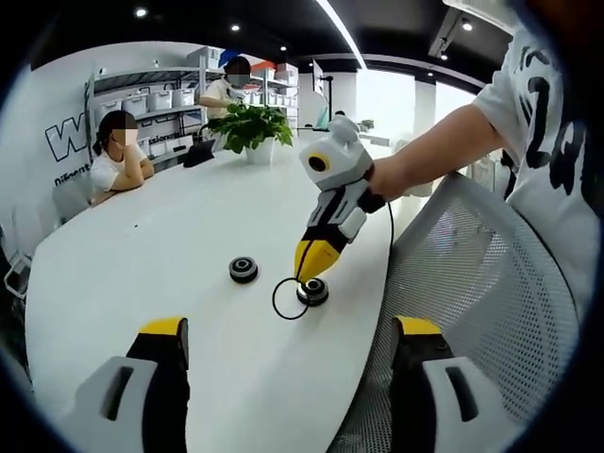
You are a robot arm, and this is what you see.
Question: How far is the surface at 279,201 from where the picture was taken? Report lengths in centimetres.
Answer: 52.4 cm

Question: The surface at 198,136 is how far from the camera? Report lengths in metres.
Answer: 2.355 m

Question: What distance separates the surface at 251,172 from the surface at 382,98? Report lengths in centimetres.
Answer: 505.9 cm

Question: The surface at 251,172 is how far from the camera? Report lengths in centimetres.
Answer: 77.2 cm

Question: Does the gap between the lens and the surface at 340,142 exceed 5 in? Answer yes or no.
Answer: yes

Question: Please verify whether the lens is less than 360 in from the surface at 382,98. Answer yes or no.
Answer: yes

